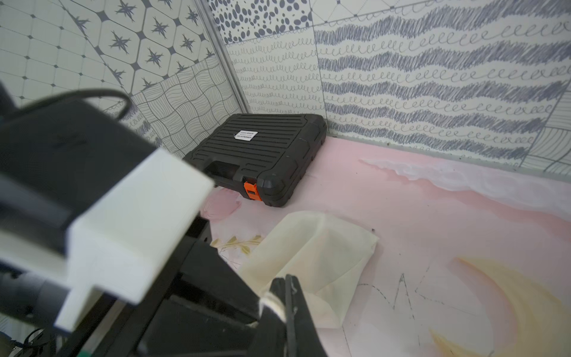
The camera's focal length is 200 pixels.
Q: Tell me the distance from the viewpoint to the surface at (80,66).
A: 19.3 inches
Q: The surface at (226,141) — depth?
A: 23.7 inches
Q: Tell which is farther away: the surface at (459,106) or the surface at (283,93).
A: the surface at (283,93)
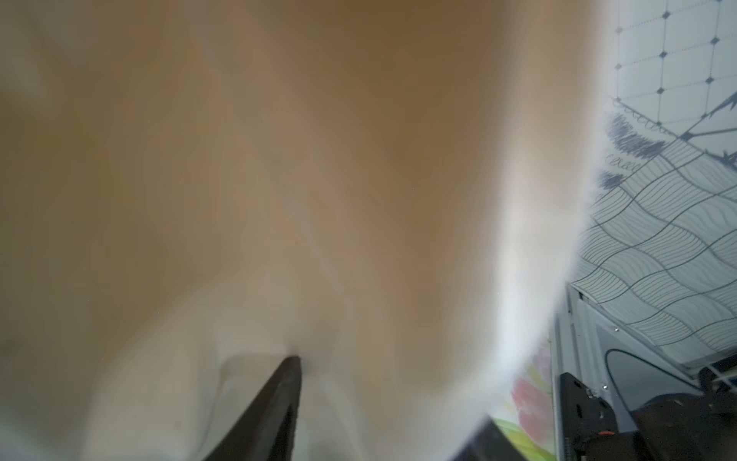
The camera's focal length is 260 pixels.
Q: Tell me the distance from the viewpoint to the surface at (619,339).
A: 18.1 inches
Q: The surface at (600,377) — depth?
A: 14.8 inches
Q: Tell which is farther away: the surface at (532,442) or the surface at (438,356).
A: the surface at (532,442)
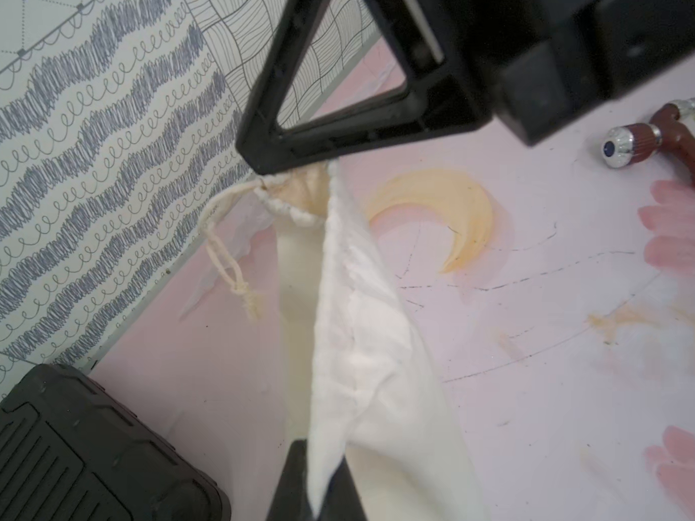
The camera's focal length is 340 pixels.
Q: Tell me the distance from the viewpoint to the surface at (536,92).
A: 2.8 inches
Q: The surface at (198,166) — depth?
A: 18.7 inches
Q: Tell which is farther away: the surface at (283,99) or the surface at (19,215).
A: the surface at (19,215)
